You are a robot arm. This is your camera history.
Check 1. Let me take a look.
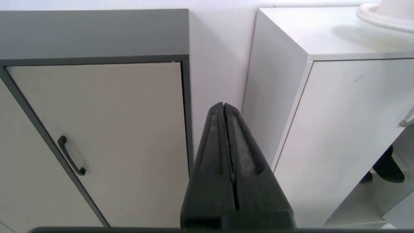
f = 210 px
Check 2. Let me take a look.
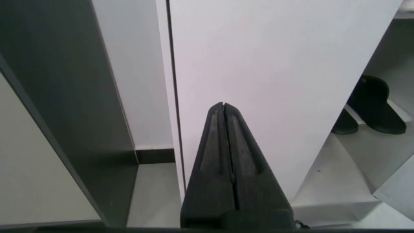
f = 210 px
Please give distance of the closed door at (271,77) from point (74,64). approximately 33.9 cm
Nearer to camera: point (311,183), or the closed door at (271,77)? the closed door at (271,77)
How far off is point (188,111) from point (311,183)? approximately 45.4 cm
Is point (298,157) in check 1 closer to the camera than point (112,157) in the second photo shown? yes
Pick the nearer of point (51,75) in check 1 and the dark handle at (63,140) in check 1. point (51,75) in check 1
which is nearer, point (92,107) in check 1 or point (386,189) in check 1 point (92,107) in check 1
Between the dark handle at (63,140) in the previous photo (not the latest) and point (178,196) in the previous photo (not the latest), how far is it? approximately 28.2 cm
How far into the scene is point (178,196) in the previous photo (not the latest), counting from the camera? approximately 52.1 cm
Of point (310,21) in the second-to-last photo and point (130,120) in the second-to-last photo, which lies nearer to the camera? point (130,120) in the second-to-last photo
